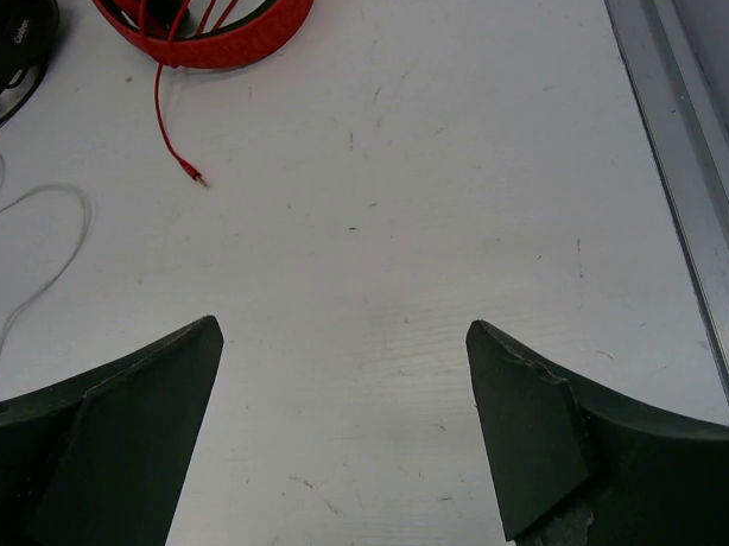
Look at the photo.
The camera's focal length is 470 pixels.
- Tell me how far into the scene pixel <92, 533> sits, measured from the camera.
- approx. 8.0 centimetres
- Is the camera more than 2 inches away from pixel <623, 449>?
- yes
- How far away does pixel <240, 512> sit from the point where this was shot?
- approx. 27.3 centimetres
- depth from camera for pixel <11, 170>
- approx. 41.4 centimetres
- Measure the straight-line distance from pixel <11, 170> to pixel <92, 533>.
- approx. 45.1 centimetres
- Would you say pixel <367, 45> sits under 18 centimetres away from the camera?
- no
